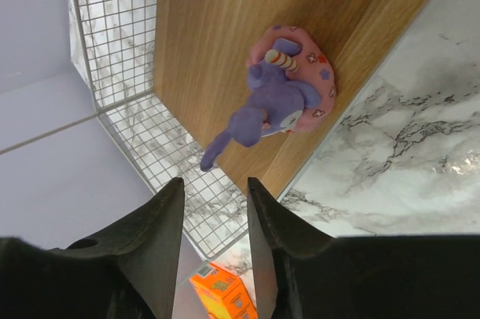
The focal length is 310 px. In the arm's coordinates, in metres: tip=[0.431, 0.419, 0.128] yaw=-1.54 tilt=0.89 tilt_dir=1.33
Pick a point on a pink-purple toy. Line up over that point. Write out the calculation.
Pink-purple toy: at (289, 87)
Going straight down, the gripper lands at: (307, 131)
Offset right in the picture ~ -0.005 m
Offset up in the picture ~ 0.031 m
Picture right, in the arm's axes = (cos(yaw), sin(yaw)) = (cos(-1.54), sin(-1.54)) = (0.031, -1.000)
Picture up, in the arm's axes = (-sin(yaw), cos(yaw)) = (1.000, 0.031)
Move = offset right * picture right + offset up * picture up = -0.005 * (0.031, -1.000) + 0.031 * (1.000, 0.031) = (0.031, 0.006) m
Target = tip + move = (0.431, 0.419) + (0.031, 0.006) = (0.462, 0.425) m
Distance to move = sqrt(0.031**2 + 0.006**2) = 0.032 m
Lined up already (within 0.02 m)? 0.032 >= 0.02, so no
